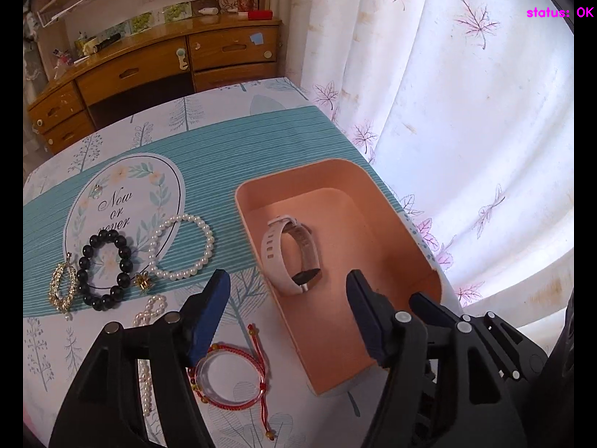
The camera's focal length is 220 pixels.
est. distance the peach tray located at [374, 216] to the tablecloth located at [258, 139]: 18.5 cm
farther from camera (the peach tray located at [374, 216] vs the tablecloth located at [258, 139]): the tablecloth
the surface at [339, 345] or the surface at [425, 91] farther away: the surface at [425, 91]
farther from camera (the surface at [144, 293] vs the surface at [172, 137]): the surface at [172, 137]
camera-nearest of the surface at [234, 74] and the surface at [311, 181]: the surface at [311, 181]
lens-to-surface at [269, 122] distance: 31.1 cm
